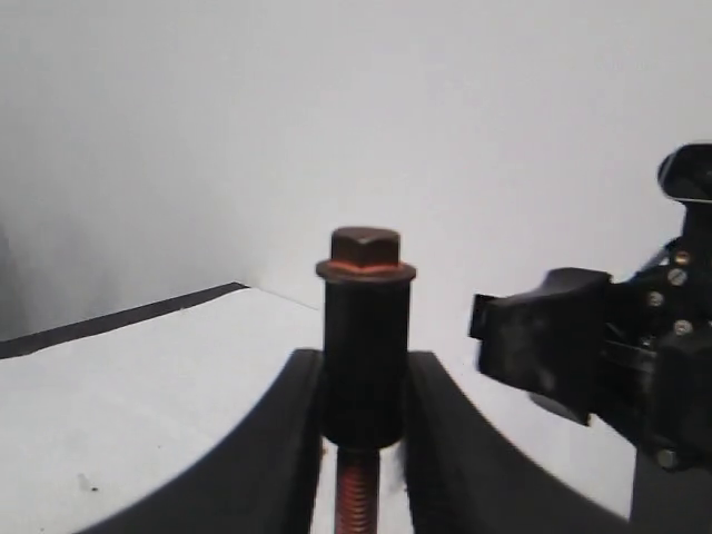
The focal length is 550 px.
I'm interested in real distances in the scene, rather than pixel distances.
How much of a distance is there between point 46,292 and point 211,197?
1.913 ft

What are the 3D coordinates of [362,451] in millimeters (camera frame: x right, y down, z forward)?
(1, 41, 107)

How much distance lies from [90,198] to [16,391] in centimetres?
65.3

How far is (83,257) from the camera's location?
1149mm

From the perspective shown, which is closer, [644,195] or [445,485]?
[445,485]

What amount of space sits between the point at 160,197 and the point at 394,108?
50.0cm

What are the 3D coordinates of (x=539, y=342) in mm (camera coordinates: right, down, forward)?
(55, 30, 165)

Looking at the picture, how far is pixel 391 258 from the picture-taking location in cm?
10.6

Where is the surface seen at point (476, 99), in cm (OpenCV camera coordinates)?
(14.1, -17.0, 65.1)

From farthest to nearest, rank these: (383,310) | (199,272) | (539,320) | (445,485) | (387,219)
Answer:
(199,272), (387,219), (539,320), (383,310), (445,485)

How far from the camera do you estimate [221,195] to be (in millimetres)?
912

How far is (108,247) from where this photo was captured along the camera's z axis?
110.2 cm

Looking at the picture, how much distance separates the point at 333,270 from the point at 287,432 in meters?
0.033

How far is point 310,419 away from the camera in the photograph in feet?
0.307

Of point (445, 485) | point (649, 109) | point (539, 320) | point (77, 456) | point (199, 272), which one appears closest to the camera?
point (445, 485)

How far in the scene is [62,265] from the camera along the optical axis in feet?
3.914

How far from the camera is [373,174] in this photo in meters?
0.749

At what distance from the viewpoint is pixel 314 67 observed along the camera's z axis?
759 millimetres

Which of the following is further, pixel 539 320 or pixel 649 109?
pixel 649 109

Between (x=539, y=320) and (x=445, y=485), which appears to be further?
(x=539, y=320)

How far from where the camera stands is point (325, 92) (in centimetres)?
76.0

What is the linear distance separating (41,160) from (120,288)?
1.061 feet

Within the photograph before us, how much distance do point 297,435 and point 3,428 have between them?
0.497 m
